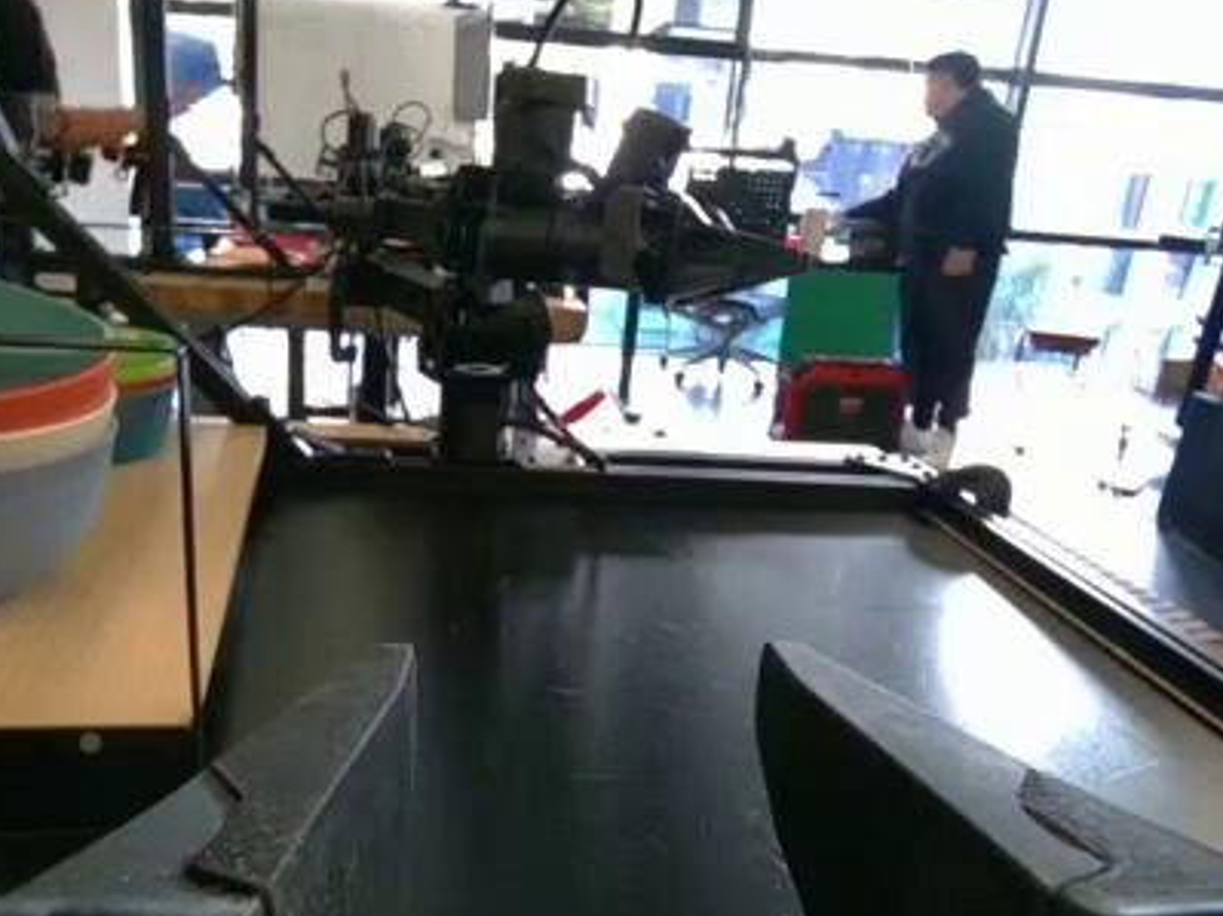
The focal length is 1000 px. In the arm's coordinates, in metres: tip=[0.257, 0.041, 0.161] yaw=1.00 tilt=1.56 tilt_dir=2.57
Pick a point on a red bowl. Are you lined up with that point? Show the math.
Red bowl: at (7, 412)
Where the gripper would land if lowered vertically: below the image
Error right in the image ≈ -0.207 m
Error up in the image ≈ 0.280 m
Image right, in the arm's axes = (cos(yaw), sin(yaw)) = (cos(1.00), sin(1.00)) = (0.540, 0.841)
Image up, in the arm's axes = (-sin(yaw), cos(yaw)) = (-0.841, 0.540)
Move = error right × image right + error up × image up = -0.207 × (0.540, 0.841) + 0.280 × (-0.841, 0.540) = (-0.347, -0.023) m
Target = tip + move = (0.257, 0.041) + (-0.347, -0.023) = (-0.090, 0.018) m
Length of the move = √((-0.347)² + (-0.023)²) = 0.348 m
Lined up (within 0.02 m)? 0.348 ≥ 0.02, so no
